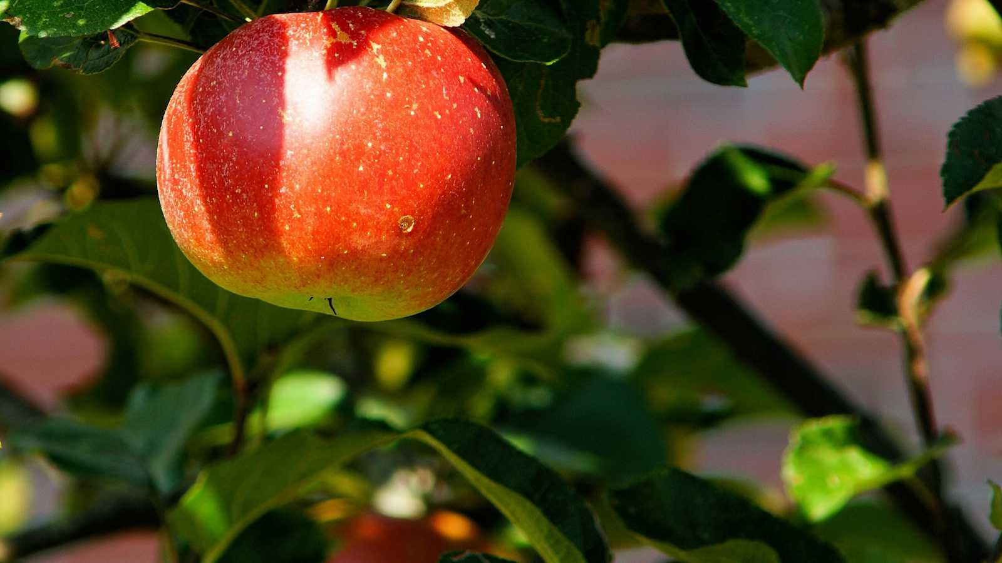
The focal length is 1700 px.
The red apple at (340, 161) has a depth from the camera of 31 cm.
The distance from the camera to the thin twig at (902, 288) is 45 cm.
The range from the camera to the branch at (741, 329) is 53 cm.
